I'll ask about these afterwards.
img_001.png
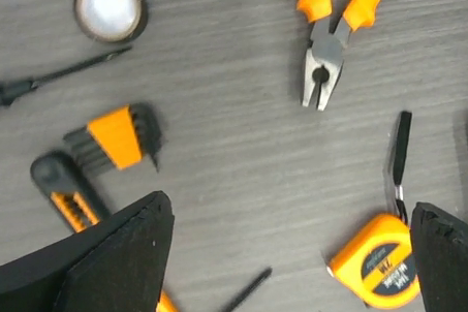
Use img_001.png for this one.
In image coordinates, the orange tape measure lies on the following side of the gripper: right.
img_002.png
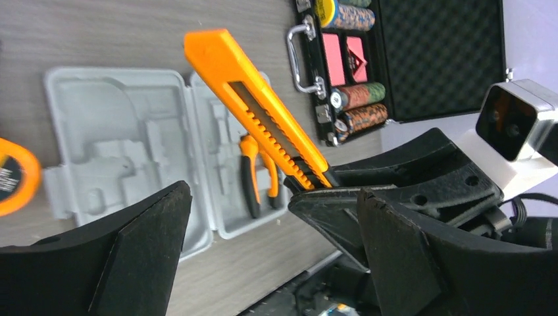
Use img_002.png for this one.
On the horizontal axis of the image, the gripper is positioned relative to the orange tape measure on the right.
